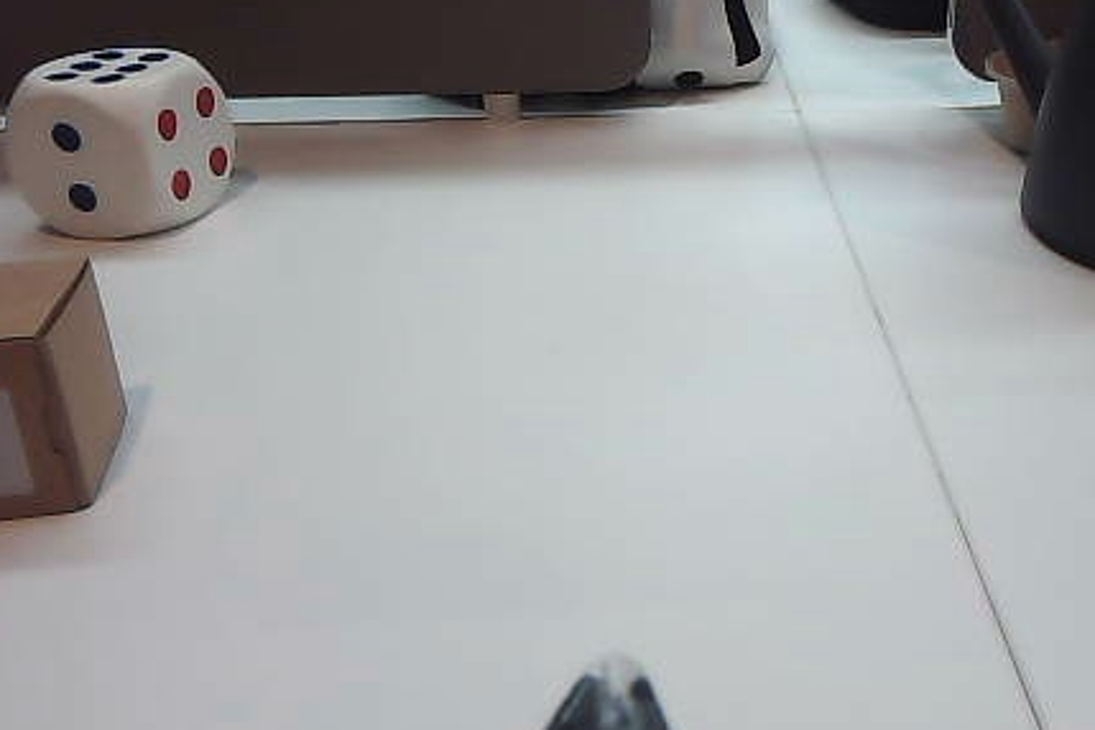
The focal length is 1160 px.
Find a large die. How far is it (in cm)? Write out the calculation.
Position in the image: (121, 149)
Edges: (119, 49), (119, 236)
Apparent size = 236 − 49 = 187 px
Actual size ≈ 10.1 cm
Distance from the camera = focal length × actual size / apparent size = 1160 × 10.1 / 187 = 62.7 cm
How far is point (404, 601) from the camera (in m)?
0.357
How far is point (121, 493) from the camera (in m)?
0.406
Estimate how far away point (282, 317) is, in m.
0.525
